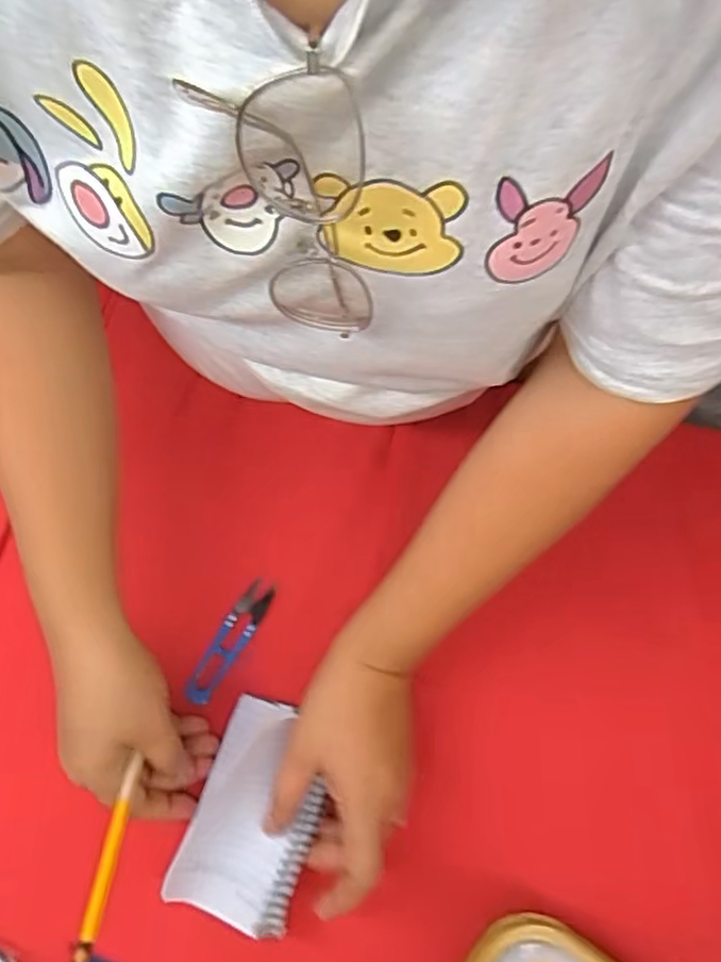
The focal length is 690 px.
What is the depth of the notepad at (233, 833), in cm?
46.9
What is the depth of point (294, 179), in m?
0.256
